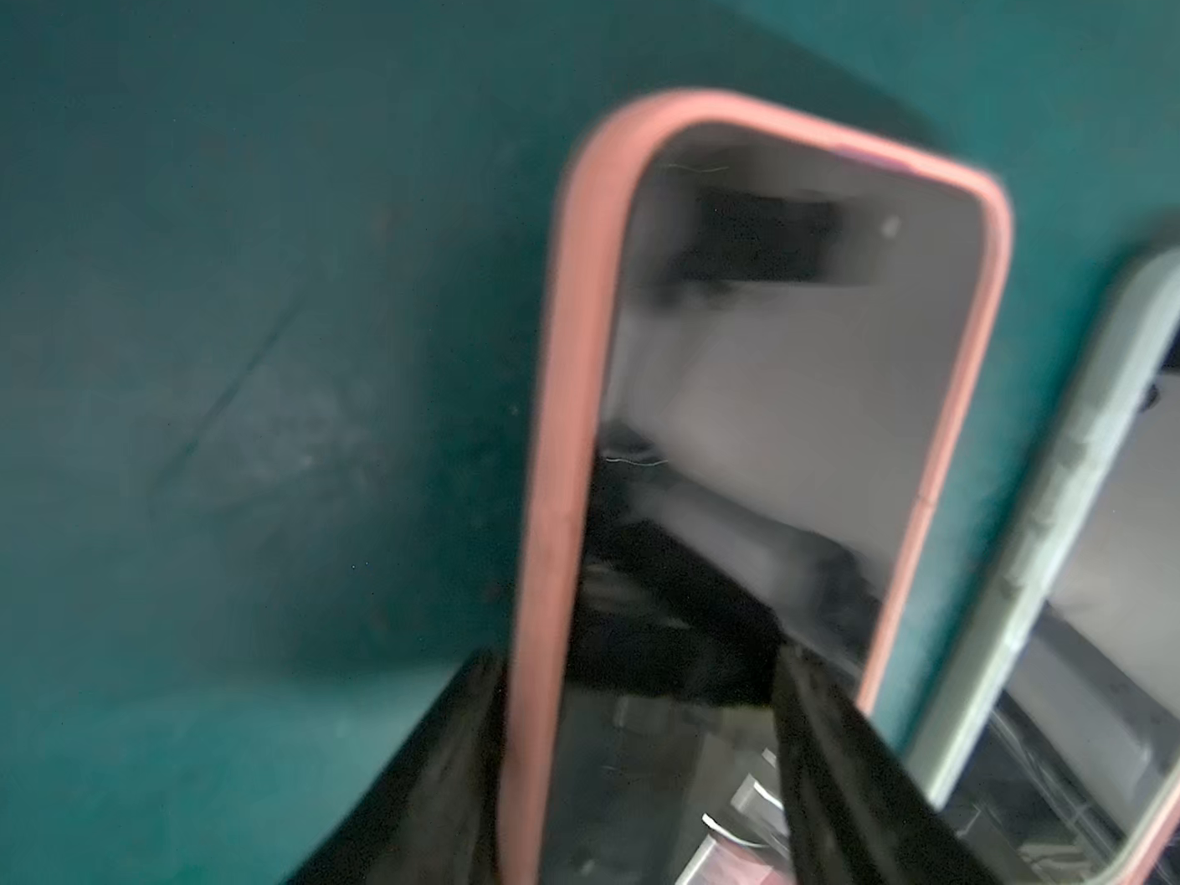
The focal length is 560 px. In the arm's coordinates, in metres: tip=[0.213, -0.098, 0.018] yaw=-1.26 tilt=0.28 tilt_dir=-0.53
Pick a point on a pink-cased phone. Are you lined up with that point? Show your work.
Pink-cased phone: at (551, 510)
Going straight down, the gripper lands at: (647, 686)
Error right in the picture ~ -0.014 m
Error up in the picture ~ 0.037 m
Picture right, in the arm's axes = (cos(yaw), sin(yaw)) = (cos(-1.26), sin(-1.26)) = (0.306, -0.952)
Picture up, in the arm's axes = (-sin(yaw), cos(yaw)) = (0.952, 0.306)
Move = error right * picture right + error up * picture up = -0.014 * (0.306, -0.952) + 0.037 * (0.952, 0.306) = (0.031, 0.025) m
Goal = tip + move = (0.213, -0.098) + (0.031, 0.025) = (0.244, -0.073) m
Length of the move = sqrt(0.031**2 + 0.025**2) = 0.040 m
Lined up (within 0.02 m)? 0.040 >= 0.02, so no
